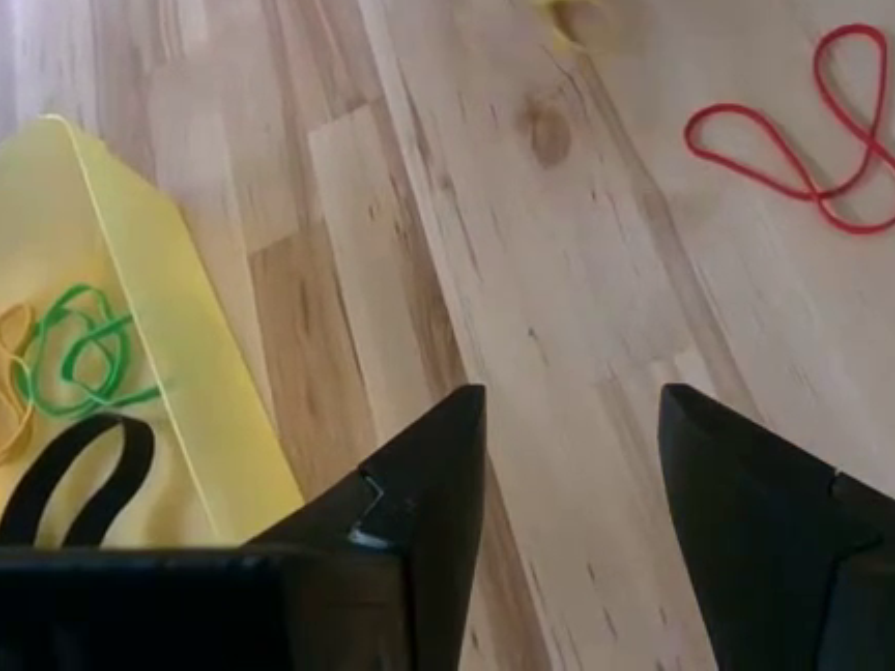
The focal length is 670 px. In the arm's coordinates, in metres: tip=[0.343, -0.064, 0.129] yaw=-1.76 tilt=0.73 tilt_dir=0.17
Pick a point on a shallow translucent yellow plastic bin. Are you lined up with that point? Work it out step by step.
Shallow translucent yellow plastic bin: pixel (48, 222)
Where the gripper would land if lowered straight down: (675, 478)
Gap right in the image ≈ -0.287 m
Gap up in the image ≈ 0.125 m
Image right, in the arm's axes = (cos(yaw), sin(yaw)) = (cos(-1.76), sin(-1.76)) = (-0.188, -0.982)
Image up, in the arm's axes = (-sin(yaw), cos(yaw)) = (0.982, -0.188)
Move = gap right × image right + gap up × image up = -0.287 × (-0.188, -0.982) + 0.125 × (0.982, -0.188) = (0.177, 0.258) m
Target = tip + move = (0.343, -0.064) + (0.177, 0.258) = (0.520, 0.194) m
Length of the move = √(0.177² + 0.258²) = 0.313 m
Lined up (within 0.02 m)? 0.313 ≥ 0.02, so no
